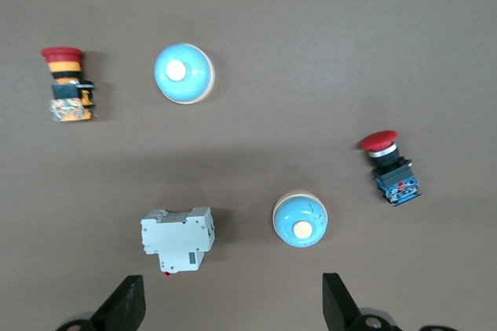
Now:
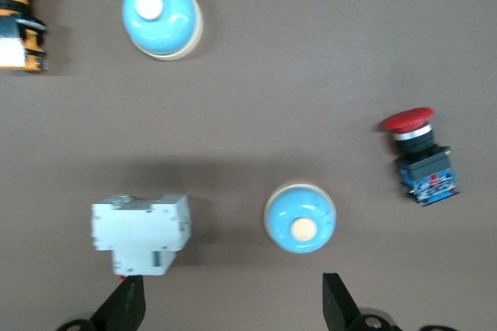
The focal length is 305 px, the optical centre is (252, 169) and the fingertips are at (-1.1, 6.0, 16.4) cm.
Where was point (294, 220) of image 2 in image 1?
[296, 222]
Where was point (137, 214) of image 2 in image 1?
[175, 225]
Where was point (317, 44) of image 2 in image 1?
[305, 84]
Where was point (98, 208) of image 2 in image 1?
[145, 222]
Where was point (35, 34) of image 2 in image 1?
[87, 93]
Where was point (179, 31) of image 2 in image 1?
[198, 85]
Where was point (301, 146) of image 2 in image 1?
[297, 163]
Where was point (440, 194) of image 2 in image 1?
[406, 197]
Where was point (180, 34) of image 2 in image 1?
[199, 86]
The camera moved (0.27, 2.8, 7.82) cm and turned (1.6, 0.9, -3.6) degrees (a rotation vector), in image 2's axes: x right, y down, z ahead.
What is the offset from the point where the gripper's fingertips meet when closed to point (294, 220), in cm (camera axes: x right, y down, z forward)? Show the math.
Match in image 1: (296, 222)
Lens distortion: small, but the point shifts too little to triangulate reliably
Depth ≈ 25.1 cm
Right of the camera = (x - centre x) · depth / focal length = (294 - 252) · 25.1 / 305 = 3.5 cm
Down from the camera = (y - centre y) · depth / focal length = (220 - 169) · 25.1 / 305 = 4.2 cm
Offset = (right, down, depth) - fingertips = (3.5, 4.2, 25.1) - (-1.1, 6.0, 16.4) = (4.6, -1.8, 8.7) cm
Would closing now pinch that exact spot? no
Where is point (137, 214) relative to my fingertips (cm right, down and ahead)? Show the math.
Match in image 1: (175, 225)
Lens distortion: small
With the camera's turn undone = (175, 225) rotated by (-1.6, -0.9, 3.6) degrees = (166, 229)
Disparity in x = 166 - 137 = 29 px
Pixels from centre = 166 - 252 = -86 px
Depth = (focal length · move right - pixels from centre · move ahead) / disparity = (305 · 0.27 - (-86) · 7.82) / 29 = (82.35 - (-672.52)) / 29 = 754.87 / 29 = 26.0 cm
Right of the camera = (x - centre x) · depth / focal length = (137 - 252) · 26.0 / 305 = -9.8 cm
Down from the camera = (y - centre y) · depth / focal length = (214 - 169) · 26.0 / 305 = 3.8 cm
Offset = (right, down, depth) - fingertips = (-9.8, 3.8, 26.0) - (-1.1, 6.0, 16.4) = (-8.7, -2.2, 9.6) cm
Would closing now pinch that exact spot? no
